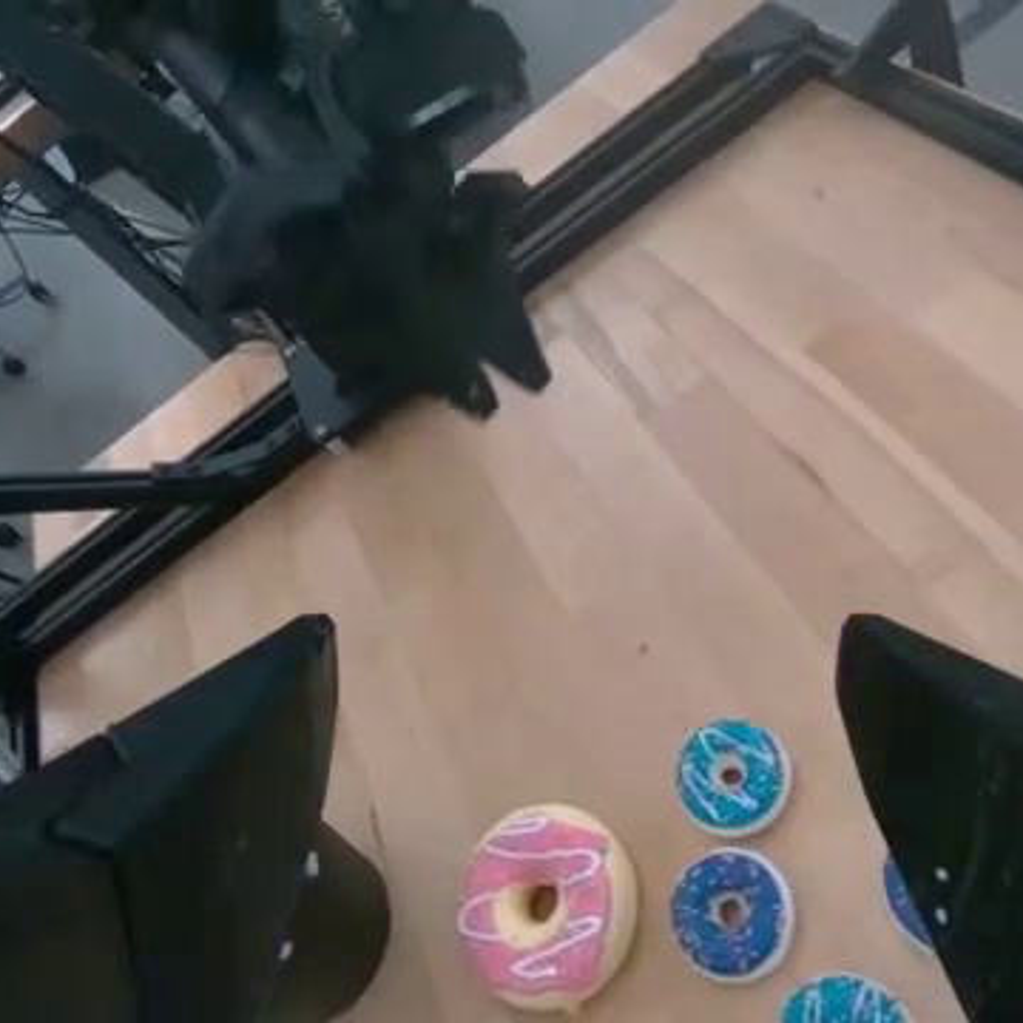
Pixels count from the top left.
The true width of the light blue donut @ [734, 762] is 1.8 inches.
